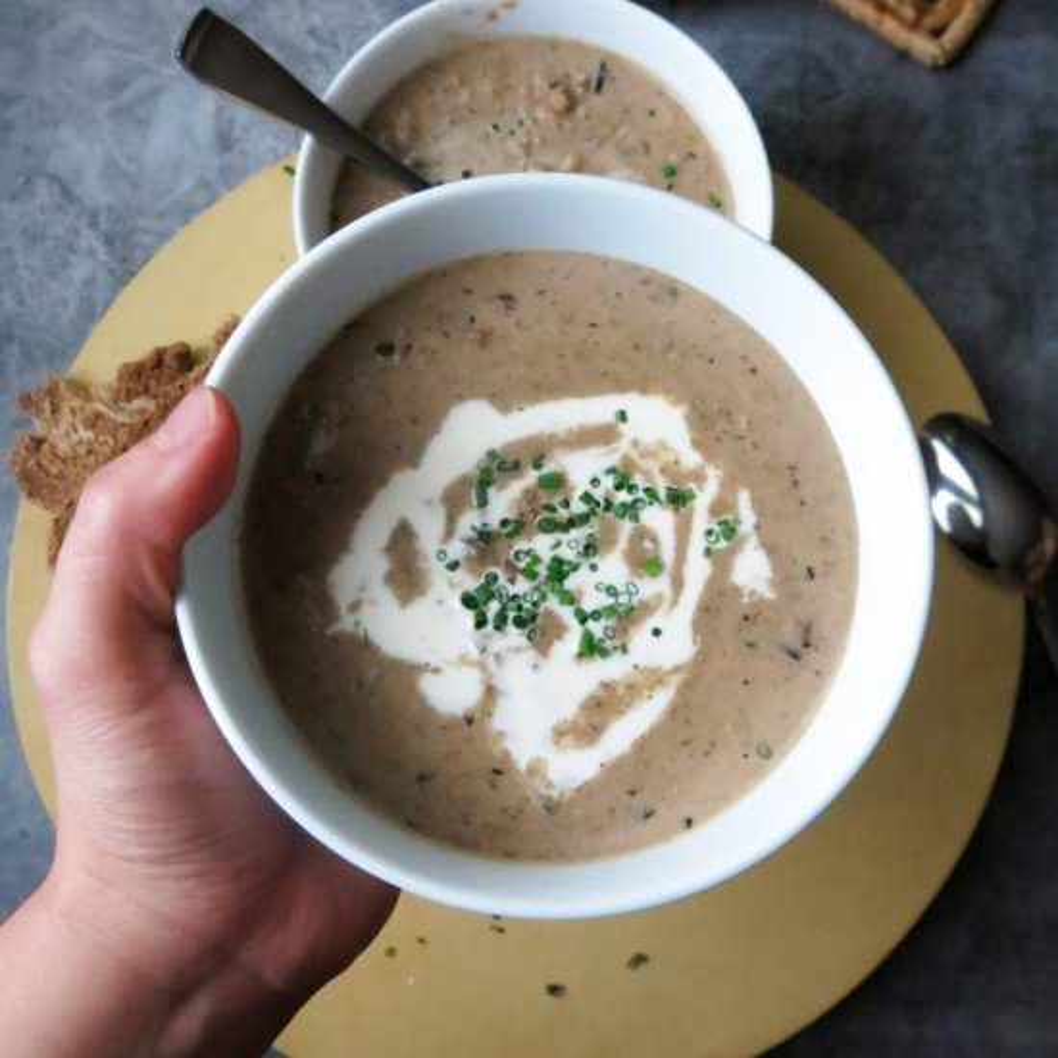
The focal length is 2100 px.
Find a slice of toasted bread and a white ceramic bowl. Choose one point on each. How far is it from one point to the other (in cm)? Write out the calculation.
Slice of toasted bread: pixel (99, 424), depth ≈ 54.5 cm
White ceramic bowl: pixel (720, 279), depth ≈ 44.1 cm
Offset across the image ≈ 15.4 cm
Depth offset = 54.5 - 44.1 = 10.4 cm
Total distance = √(offset across the image² + depth offset²) = √(15.4² + 10.4²) = 18.6 cm
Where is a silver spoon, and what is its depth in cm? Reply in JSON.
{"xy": [277, 93], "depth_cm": 52.4}
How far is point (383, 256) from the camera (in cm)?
43.7
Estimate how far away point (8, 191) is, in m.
0.619
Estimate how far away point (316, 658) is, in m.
0.441
